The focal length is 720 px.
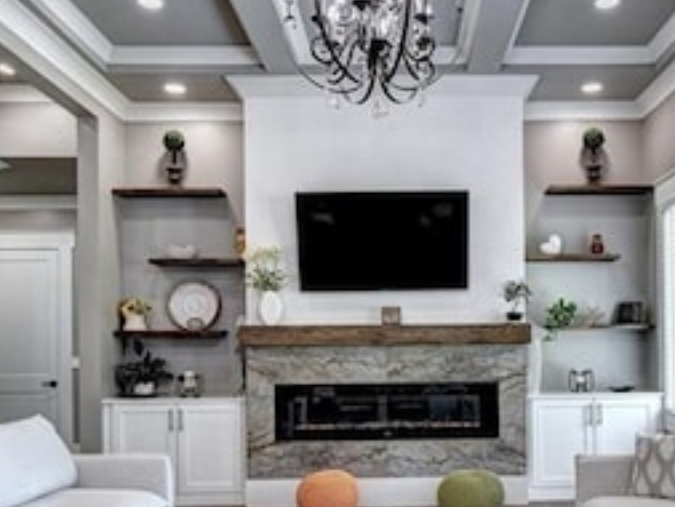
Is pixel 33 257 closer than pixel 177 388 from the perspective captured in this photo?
No

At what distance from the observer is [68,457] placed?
413 centimetres

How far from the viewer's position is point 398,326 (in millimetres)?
5603

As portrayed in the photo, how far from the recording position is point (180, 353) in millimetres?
6266

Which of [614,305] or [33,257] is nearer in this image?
[614,305]

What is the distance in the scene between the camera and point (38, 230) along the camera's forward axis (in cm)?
858

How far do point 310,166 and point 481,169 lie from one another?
1.37 m

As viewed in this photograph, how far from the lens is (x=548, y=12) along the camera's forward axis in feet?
15.9

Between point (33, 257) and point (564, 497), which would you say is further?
point (33, 257)

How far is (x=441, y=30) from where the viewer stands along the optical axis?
17.1 ft

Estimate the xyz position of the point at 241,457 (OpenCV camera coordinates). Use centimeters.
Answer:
(-74, 164, 564)

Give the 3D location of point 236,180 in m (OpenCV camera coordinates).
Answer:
(-0.82, -0.58, 6.37)

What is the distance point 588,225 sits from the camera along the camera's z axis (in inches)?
244

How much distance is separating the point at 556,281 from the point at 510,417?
1338 mm

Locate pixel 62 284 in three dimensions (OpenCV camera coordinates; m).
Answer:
(-3.02, 0.41, 8.40)

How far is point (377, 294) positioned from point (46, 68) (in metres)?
2.77

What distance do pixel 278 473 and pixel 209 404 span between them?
777 millimetres

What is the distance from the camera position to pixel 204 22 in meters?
5.14

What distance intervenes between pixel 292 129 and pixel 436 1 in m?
1.65

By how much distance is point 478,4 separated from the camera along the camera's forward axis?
454cm

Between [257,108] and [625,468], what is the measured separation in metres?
3.92
